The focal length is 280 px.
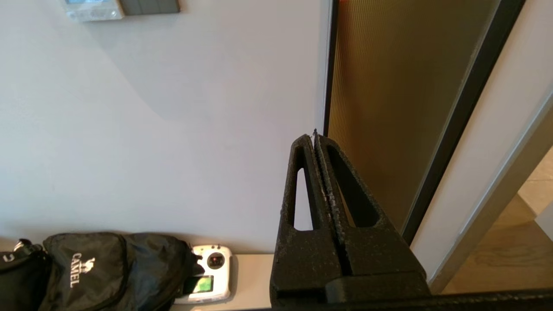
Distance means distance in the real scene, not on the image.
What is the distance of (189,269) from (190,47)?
613 millimetres

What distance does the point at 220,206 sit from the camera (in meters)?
0.771

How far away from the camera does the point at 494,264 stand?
158.9cm

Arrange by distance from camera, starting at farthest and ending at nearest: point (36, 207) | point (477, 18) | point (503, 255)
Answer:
point (503, 255) → point (36, 207) → point (477, 18)

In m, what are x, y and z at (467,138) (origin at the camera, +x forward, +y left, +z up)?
(0.585, -0.397, 0.041)

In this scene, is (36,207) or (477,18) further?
(36,207)

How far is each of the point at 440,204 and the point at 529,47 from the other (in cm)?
41.2

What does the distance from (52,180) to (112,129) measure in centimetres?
27.6

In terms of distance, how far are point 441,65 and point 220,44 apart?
0.406m

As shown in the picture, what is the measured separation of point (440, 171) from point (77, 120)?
819mm

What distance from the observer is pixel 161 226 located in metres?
0.830

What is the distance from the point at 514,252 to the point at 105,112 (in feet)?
7.076

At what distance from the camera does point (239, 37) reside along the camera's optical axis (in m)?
0.476

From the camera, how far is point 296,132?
60.4 centimetres

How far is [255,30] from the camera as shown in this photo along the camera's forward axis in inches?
18.50

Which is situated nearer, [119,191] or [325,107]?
[325,107]

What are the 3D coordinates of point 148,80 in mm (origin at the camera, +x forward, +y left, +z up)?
(531, 252, 147)

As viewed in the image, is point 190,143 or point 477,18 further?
point 190,143

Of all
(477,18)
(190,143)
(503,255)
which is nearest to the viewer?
(477,18)

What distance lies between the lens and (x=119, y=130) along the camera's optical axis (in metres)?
0.608

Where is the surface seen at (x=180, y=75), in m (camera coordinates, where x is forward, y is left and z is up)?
(0.523, 0.188, 0.154)

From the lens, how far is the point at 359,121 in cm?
59.1

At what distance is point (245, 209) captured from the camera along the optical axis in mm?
779
